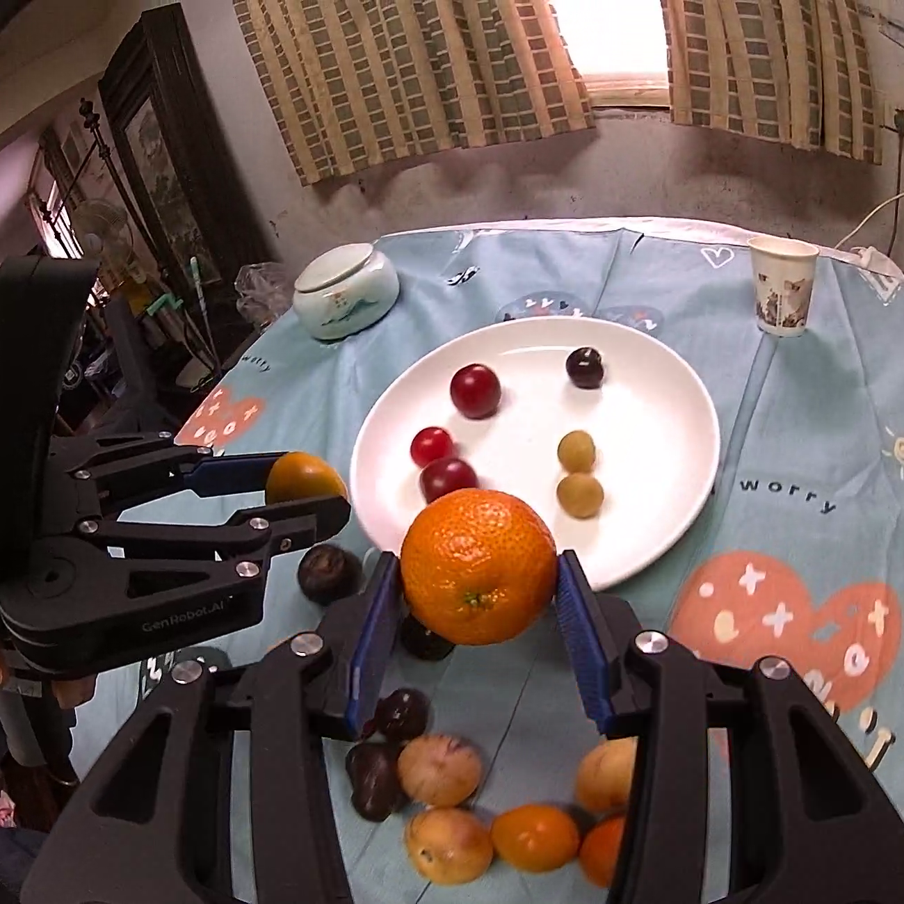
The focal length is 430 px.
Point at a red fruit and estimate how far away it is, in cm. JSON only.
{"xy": [477, 390], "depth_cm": 32.0}
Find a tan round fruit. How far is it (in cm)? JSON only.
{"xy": [577, 494], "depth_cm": 24.6}
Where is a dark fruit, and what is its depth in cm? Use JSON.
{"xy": [585, 362], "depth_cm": 32.0}
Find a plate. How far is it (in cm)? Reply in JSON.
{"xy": [651, 422], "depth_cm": 29.0}
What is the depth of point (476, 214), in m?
1.068
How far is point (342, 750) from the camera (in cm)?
19.8
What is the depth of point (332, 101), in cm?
79.4
